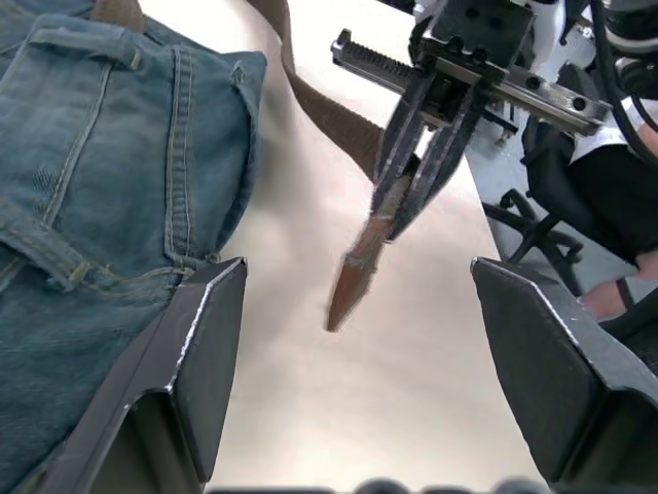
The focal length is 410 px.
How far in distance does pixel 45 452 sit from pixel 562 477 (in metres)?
0.136

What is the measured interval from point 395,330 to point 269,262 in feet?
0.238

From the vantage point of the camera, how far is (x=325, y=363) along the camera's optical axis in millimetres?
183

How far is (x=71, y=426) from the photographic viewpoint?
0.416ft

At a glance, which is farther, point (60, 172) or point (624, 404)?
point (60, 172)

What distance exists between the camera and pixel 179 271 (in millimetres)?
165

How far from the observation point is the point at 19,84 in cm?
20.0

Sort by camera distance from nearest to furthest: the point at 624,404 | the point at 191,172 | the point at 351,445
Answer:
the point at 624,404, the point at 351,445, the point at 191,172

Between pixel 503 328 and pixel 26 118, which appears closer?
pixel 503 328

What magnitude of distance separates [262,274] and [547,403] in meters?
0.153

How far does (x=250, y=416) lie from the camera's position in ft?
0.521

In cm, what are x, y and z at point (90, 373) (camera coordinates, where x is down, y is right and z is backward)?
(4.4, -8.1, -13.7)

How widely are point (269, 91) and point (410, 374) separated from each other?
0.221m

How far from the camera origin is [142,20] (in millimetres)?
287

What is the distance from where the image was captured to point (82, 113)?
203 millimetres

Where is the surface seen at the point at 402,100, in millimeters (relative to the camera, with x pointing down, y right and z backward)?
(-60, 31, -171)

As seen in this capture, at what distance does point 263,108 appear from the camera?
28.7 centimetres

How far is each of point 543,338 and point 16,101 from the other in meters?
0.236

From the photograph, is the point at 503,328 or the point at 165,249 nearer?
the point at 503,328

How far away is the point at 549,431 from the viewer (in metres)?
0.067

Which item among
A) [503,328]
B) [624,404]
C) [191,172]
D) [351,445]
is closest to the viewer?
[624,404]

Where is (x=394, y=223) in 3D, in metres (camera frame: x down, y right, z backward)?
(-0.007, 0.024, -0.152)

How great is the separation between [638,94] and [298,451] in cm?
29.0
